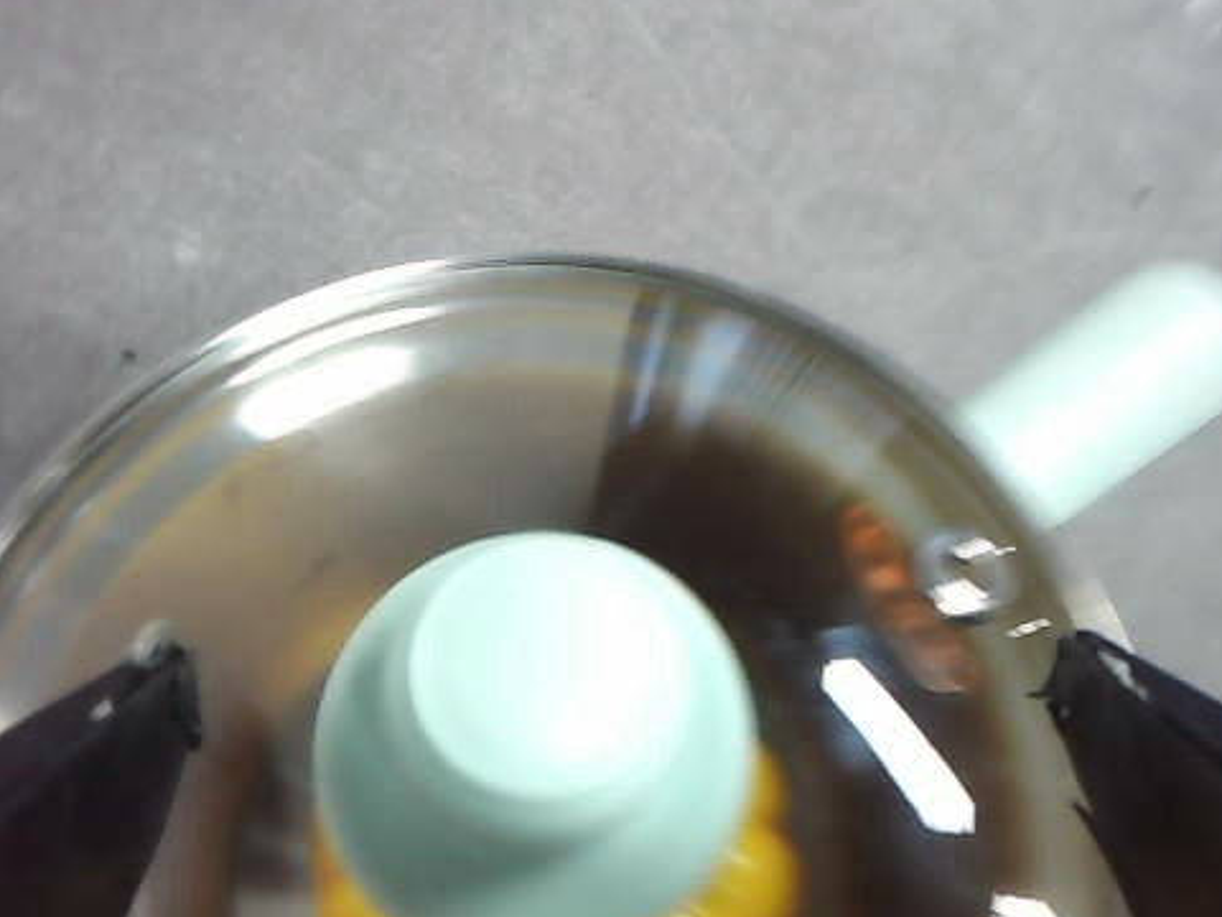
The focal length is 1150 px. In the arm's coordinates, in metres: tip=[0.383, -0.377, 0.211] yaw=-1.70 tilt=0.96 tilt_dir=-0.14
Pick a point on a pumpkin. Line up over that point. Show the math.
Pumpkin: at (737, 915)
Going straight down, the gripper lands at: (637, 673)
Error right in the picture ≈ 0.012 m
Error up in the picture ≈ -0.017 m
Picture right, in the arm's axes = (cos(yaw), sin(yaw)) = (cos(-1.70), sin(-1.70)) = (-0.129, -0.992)
Picture up, in the arm's axes = (-sin(yaw), cos(yaw)) = (0.992, -0.129)
Move = error right × picture right + error up × picture up = 0.012 × (-0.129, -0.992) + (-0.017) × (0.992, -0.129) = (-0.018, -0.010) m
Target = tip + move = (0.383, -0.377) + (-0.018, -0.010) = (0.365, -0.387) m
Length of the move = √((-0.018)² + (-0.010)²) = 0.021 m
Lined up to begin with (within 0.02 m)? 0.021 ≥ 0.02, so no
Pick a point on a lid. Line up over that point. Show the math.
Lid: at (434, 424)
Going straight down, the gripper lands at: (637, 673)
Error right in the picture ≈ -0.030 m
Error up in the picture ≈ 0.052 m
Picture right, in the arm's axes = (cos(yaw), sin(yaw)) = (cos(-1.70), sin(-1.70)) = (-0.129, -0.992)
Picture up, in the arm's axes = (-sin(yaw), cos(yaw)) = (0.992, -0.129)
Move = error right × picture right + error up × picture up = -0.030 × (-0.129, -0.992) + 0.052 × (0.992, -0.129) = (0.055, 0.023) m
Target = tip + move = (0.383, -0.377) + (0.055, 0.023) = (0.438, -0.354) m
Length of the move = √(0.055² + 0.023²) = 0.060 m
Lined up to begin with (within 0.02 m)? 0.060 ≥ 0.02, so no
